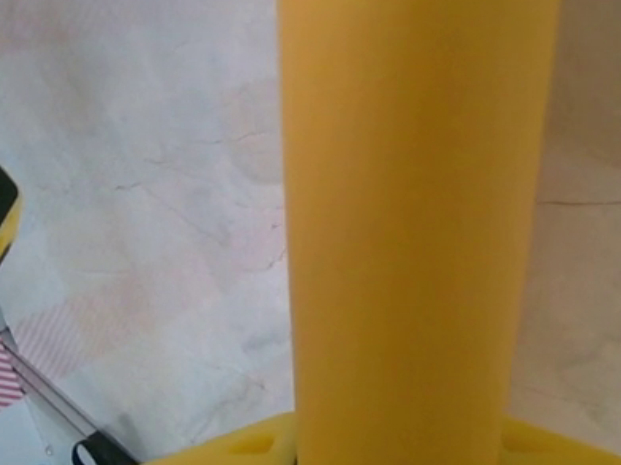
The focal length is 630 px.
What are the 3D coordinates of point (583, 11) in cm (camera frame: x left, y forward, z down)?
(-5.1, 11.0, -4.1)

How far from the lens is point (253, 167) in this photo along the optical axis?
0.212 metres

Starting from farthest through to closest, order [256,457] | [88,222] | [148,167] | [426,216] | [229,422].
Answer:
[88,222], [229,422], [148,167], [256,457], [426,216]

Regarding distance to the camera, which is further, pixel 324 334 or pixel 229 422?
pixel 229 422

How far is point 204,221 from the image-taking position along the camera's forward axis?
9.96 inches

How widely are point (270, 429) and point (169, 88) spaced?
6.83 inches

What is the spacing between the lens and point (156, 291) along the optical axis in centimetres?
31.8

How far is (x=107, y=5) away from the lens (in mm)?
241

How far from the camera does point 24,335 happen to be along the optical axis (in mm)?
592

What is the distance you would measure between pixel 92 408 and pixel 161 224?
0.289m

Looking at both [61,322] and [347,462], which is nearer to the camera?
[347,462]

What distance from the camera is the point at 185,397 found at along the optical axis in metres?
0.350

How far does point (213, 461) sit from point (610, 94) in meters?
0.093

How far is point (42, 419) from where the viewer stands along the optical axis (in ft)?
2.234

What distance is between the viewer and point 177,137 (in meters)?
0.242

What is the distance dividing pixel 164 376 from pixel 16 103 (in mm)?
173

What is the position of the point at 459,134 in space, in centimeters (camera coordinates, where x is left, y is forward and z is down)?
(-1.2, 4.7, -0.8)

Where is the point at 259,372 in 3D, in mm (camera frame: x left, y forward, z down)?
(21, 270, 59)

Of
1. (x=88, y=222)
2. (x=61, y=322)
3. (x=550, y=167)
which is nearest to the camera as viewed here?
(x=550, y=167)

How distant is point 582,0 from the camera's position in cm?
10.9

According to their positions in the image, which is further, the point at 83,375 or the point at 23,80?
the point at 83,375

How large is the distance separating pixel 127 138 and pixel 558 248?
19.7 centimetres

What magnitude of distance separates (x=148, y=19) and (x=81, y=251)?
0.194 meters
